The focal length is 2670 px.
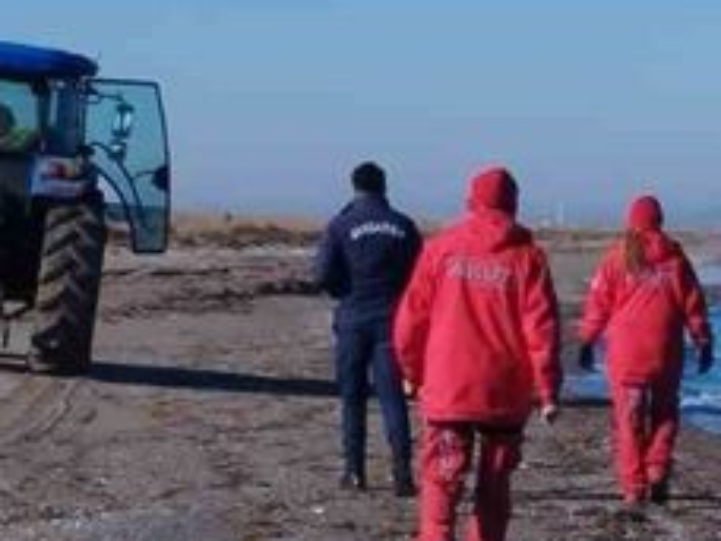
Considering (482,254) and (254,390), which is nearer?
(482,254)

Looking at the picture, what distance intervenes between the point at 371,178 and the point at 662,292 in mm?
1661

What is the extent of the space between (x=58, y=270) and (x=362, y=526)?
8364 millimetres

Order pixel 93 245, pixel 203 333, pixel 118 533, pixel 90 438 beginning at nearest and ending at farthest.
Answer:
pixel 118 533 < pixel 90 438 < pixel 93 245 < pixel 203 333

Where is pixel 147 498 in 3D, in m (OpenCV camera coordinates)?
(-1.13, 1.20, 14.09)

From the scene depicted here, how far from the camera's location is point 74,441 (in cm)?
1700

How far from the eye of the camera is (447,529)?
1009cm

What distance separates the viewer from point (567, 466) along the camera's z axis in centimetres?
1675

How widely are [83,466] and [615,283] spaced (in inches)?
135

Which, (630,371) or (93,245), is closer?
(630,371)

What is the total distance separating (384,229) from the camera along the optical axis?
13.9 metres

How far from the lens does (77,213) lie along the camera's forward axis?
21074 mm

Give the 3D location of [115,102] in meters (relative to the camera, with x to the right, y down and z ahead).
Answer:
(-2.02, -1.38, 22.01)

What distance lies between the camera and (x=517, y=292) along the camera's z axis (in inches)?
400

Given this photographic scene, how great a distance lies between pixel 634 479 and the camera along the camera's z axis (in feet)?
47.6

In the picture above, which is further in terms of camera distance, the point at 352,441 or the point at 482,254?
the point at 352,441

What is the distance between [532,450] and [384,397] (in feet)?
13.6

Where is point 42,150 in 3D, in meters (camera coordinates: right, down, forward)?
(-2.57, -0.97, 21.65)

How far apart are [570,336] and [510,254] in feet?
74.2

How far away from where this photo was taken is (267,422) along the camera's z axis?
62.7 feet

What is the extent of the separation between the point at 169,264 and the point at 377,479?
3420 cm

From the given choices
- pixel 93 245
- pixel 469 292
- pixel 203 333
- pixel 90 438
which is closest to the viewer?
pixel 469 292

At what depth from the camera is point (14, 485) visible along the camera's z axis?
14395mm
